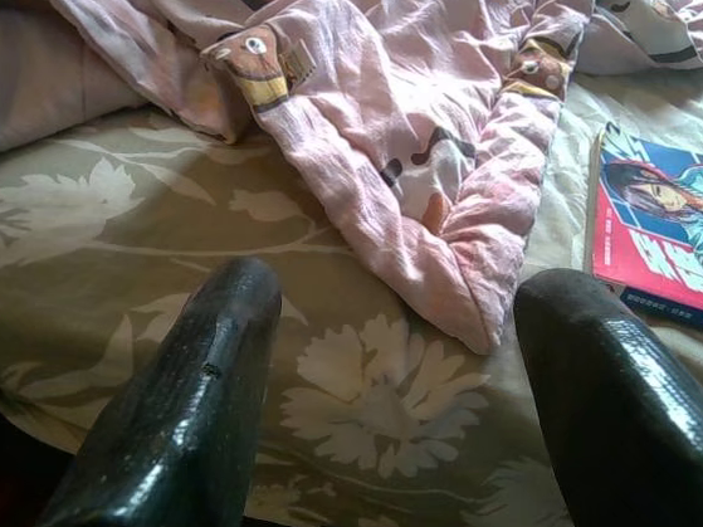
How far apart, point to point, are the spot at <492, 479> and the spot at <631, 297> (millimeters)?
~133 mm

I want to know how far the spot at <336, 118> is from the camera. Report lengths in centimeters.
~30.2 cm

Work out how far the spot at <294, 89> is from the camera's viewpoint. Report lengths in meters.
~0.301 m

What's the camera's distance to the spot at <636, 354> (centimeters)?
~6.6 cm

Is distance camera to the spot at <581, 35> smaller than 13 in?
No

